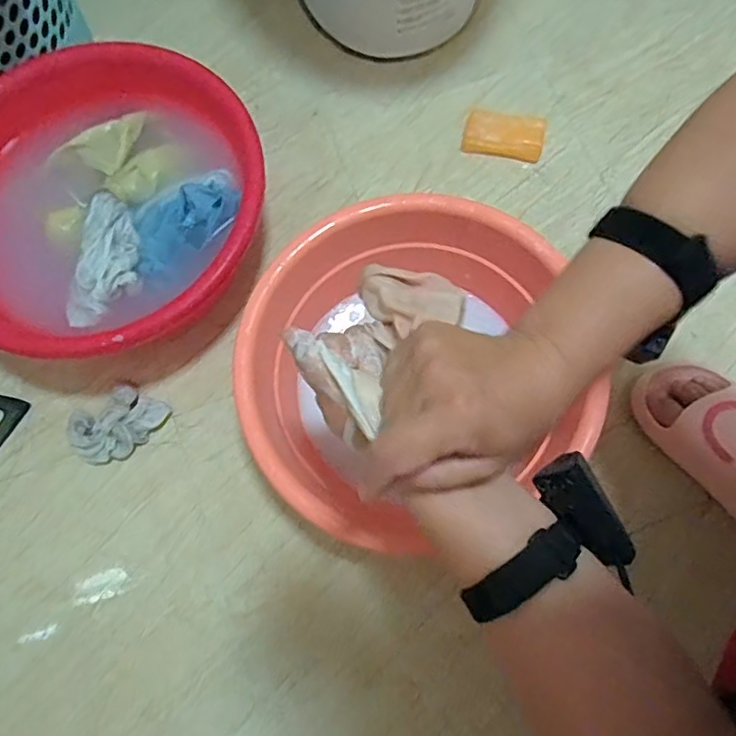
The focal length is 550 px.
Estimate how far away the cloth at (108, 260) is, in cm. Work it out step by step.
Endpoints: (110, 192), (81, 328)
Physical size ~ 15.2 cm
Size in pixels = sqrt((110 - 81)**2 + (328 - 192)**2) = 139 px
Depth = focal length * physical size / size in pixels = 550 * 15.2 / 139 = 60.1 cm
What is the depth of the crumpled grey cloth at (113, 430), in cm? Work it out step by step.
Endpoints: (76, 453), (164, 402)
Physical size ~ 11.5 cm
Size in pixels = sqrt((164 - 76)**2 + (453 - 402)**2) = 102 px
Depth = focal length * physical size / size in pixels = 550 * 11.5 / 102 = 62.0 cm
